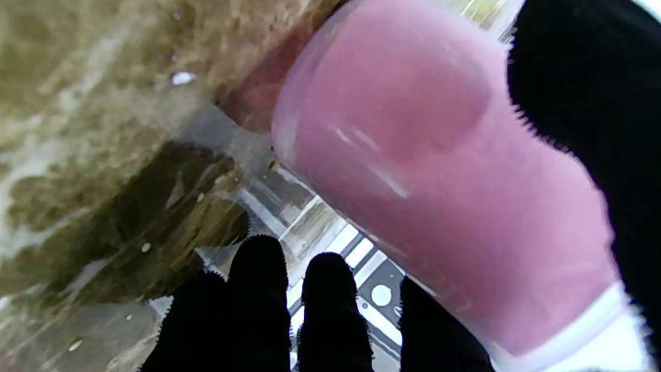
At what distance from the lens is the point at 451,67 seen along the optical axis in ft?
0.32

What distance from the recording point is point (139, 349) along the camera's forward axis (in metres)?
0.17

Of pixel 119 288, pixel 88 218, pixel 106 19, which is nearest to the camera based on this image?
pixel 106 19

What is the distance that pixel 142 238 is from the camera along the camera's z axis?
108mm

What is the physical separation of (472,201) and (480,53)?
0.03 metres

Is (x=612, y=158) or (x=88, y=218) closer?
(x=612, y=158)

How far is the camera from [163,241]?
0.392 feet

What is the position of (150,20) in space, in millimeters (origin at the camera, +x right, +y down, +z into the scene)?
(-26, -24, 65)

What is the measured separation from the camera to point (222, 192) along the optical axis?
0.13 m

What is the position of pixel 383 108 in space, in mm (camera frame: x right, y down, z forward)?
(12, -17, 98)

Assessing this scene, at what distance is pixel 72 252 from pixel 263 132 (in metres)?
0.05

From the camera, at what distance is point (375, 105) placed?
9.9 centimetres

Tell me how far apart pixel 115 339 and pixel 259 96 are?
90 mm

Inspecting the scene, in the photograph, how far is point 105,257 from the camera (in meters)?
0.10

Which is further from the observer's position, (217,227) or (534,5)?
(217,227)

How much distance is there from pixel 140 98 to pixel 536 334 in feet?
0.29

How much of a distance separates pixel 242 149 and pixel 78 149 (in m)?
0.05

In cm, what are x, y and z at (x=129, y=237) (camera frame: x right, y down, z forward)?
(-4.5, 1.1, 10.3)

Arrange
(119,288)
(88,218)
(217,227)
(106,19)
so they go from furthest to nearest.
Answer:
1. (217,227)
2. (119,288)
3. (88,218)
4. (106,19)

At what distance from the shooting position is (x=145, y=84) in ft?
0.24

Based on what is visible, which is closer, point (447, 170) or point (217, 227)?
point (447, 170)

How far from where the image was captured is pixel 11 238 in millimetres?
74

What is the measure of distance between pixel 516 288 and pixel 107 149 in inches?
3.28
